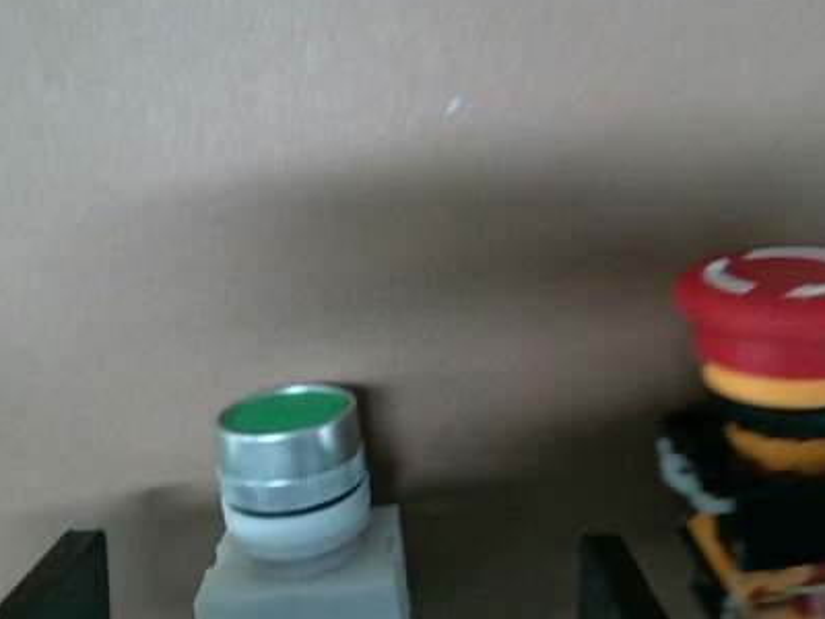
> Depth estimate for the upright green-capped button at x=287, y=539, please.
14.6 centimeters
> pointing at the upright green-capped button at x=287, y=539: required horizontal and vertical move
left by 0.9 centimeters / up by 1.1 centimeters
